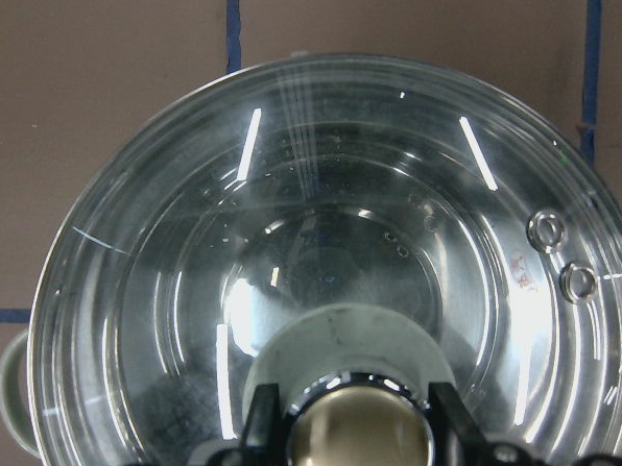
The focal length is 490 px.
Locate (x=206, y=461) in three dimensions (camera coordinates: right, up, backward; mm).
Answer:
(-24, -53, -111)

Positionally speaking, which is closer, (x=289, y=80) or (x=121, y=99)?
(x=289, y=80)

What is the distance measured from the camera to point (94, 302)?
0.698ft

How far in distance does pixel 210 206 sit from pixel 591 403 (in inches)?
8.13

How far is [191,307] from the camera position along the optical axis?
0.280 m

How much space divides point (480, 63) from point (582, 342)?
19.4 centimetres

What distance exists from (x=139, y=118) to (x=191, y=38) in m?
0.064

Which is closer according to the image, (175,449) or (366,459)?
(366,459)

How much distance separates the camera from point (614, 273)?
208 millimetres

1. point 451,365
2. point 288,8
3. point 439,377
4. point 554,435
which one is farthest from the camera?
point 288,8

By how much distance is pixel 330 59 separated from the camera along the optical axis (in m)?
0.196

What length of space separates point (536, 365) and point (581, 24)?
0.232m

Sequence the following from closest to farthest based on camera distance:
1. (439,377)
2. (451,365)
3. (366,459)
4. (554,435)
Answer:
1. (366,459)
2. (439,377)
3. (554,435)
4. (451,365)

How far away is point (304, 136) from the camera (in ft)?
0.776

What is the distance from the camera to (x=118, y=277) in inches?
8.74

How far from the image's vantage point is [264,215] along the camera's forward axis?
286 mm

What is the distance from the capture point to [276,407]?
14.4 cm

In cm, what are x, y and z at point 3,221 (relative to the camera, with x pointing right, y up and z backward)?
(-21.1, 0.8, -33.4)

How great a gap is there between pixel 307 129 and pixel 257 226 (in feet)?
0.261

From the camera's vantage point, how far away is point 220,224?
272mm

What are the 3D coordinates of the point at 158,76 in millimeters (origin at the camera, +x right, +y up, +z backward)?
(-102, 105, -327)

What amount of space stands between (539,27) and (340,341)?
0.902 feet

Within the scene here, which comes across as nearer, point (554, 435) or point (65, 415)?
point (65, 415)
